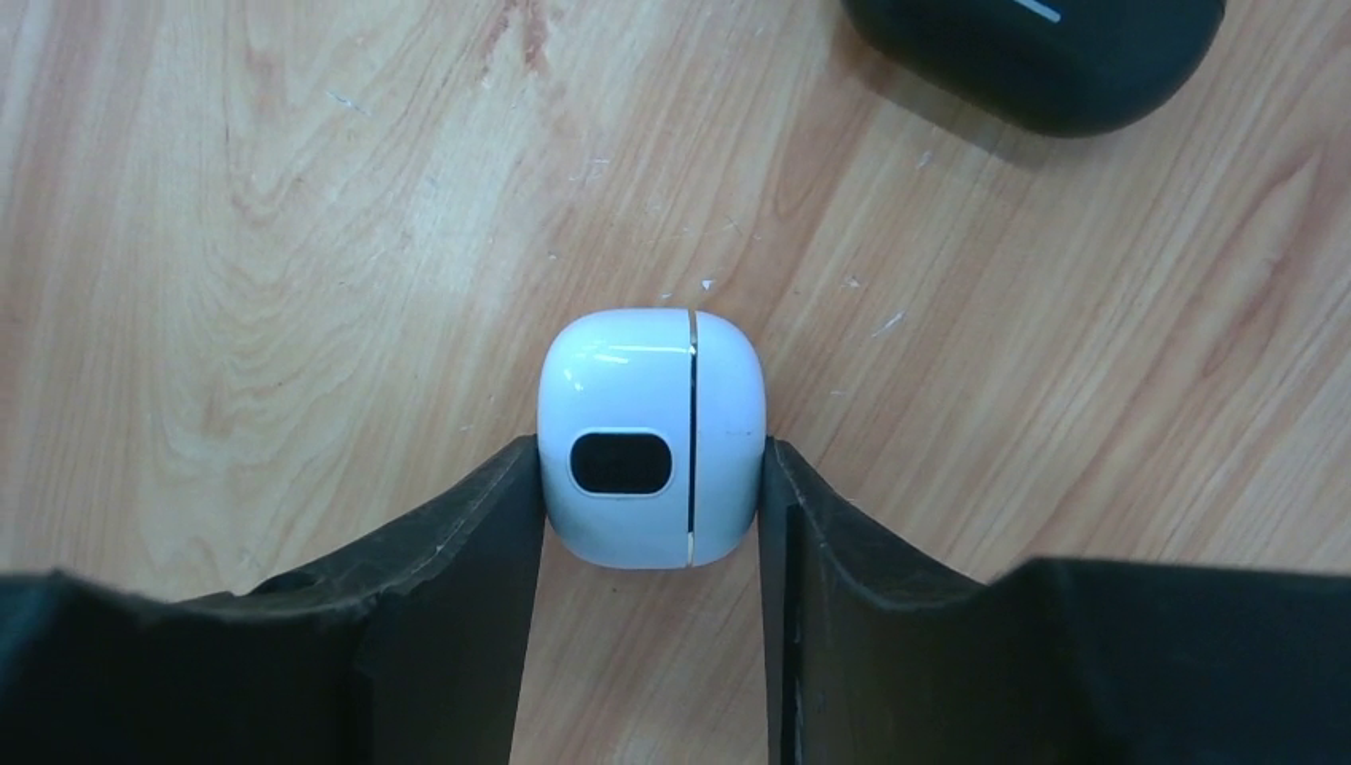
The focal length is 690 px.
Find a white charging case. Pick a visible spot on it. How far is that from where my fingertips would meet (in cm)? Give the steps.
Where the fingertips would meet: pixel (641, 461), depth ≈ 14.9 cm
White charging case: pixel (649, 437), depth ≈ 12.6 cm
Ahead = object depth − fingertip depth = 12.6 − 14.9 = -2.3 cm
Right of the fingertips ≈ 0.2 cm
Down from the fingertips ≈ -0.7 cm
Straight-line distance = √(ahead² + right² + down²) = √((-2.3)² + 0.2² + (-0.7)²) = 2.4 cm
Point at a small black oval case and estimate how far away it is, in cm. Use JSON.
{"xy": [1071, 64], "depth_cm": 11.2}
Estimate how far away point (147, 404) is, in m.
0.152
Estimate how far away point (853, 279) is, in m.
0.143
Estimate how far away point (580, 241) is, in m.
0.142
